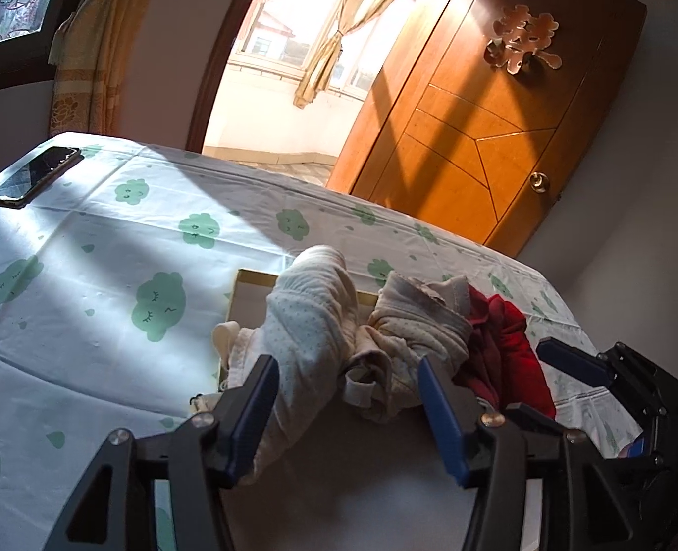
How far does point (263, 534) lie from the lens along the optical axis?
0.368 feet

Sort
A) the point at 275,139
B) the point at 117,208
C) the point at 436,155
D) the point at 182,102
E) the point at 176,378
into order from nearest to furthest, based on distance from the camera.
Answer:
the point at 176,378, the point at 117,208, the point at 182,102, the point at 436,155, the point at 275,139

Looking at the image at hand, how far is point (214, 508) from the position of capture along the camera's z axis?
0.150ft

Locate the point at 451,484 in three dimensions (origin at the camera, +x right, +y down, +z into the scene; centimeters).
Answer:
(8.2, 15.2, 17.2)

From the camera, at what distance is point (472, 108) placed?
0.884 m

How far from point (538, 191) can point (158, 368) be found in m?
0.997

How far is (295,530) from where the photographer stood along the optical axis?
0.394 ft

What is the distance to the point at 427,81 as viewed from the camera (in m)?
0.996

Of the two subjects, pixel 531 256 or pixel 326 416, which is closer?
pixel 326 416

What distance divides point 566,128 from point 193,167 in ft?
3.240

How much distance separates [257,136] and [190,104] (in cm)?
189.2

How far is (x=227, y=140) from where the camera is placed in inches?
93.34

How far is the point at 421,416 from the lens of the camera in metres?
0.213

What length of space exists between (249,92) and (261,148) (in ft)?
1.849

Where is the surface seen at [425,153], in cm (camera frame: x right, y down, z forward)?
(32.8, -47.2, 106.9)

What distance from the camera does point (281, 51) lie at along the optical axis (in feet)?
6.772

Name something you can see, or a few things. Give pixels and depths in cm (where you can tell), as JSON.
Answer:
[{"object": "black phone", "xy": [34, 176]}, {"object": "open drawer", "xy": [247, 288], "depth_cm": 23.0}, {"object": "wooden door", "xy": [495, 144], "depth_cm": 84.9}]

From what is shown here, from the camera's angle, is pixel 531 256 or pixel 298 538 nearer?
pixel 298 538
